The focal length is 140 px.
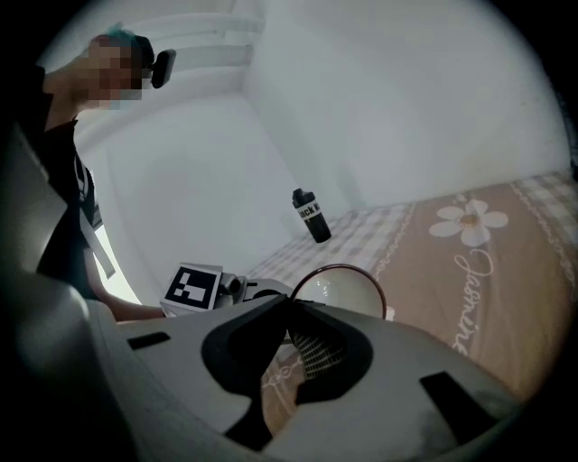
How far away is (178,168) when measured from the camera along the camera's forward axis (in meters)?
0.55

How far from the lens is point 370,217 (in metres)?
0.45

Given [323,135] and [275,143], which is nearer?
[323,135]

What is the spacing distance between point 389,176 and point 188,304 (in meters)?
0.60

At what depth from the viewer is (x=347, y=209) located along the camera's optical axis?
623mm

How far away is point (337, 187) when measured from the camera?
0.60 meters

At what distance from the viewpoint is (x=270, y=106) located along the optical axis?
0.60 metres

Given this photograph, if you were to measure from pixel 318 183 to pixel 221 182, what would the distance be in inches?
19.77

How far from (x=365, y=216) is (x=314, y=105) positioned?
49.7cm

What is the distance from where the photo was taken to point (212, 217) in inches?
24.28

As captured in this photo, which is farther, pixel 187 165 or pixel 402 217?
pixel 187 165

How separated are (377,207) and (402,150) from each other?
0.765ft

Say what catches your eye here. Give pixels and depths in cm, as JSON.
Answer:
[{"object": "bottle", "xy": [311, 216], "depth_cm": 47.7}]

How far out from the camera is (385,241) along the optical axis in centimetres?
28.9

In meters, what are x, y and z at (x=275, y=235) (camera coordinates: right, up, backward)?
(-0.075, -0.043, -0.746)

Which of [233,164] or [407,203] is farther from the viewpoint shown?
[233,164]

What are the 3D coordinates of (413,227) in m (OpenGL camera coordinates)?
(0.298, 0.001, -0.261)

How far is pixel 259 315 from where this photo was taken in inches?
2.80
